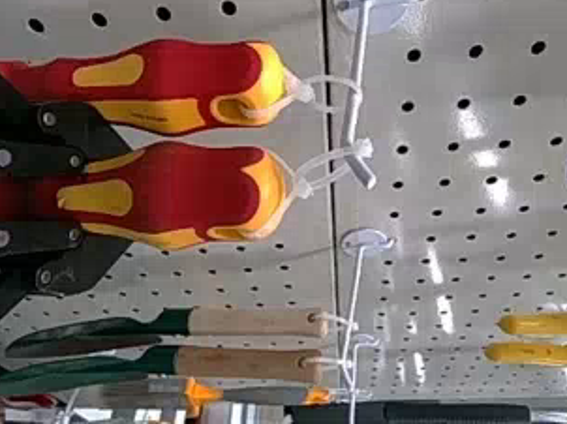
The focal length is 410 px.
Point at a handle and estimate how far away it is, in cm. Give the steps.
Pixel: (201, 363)
Edges: (175, 362), (318, 367)
Size in pixels = √((318 - 175)² + (367 - 362)²) = 143 px
Actual size ≈ 8.6 cm
Distance from the camera = focal length × actual size / size in pixels = 410 × 8.6 / 143 = 24.7 cm
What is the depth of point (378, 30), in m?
0.178
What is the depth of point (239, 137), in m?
0.229
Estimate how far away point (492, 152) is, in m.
0.236
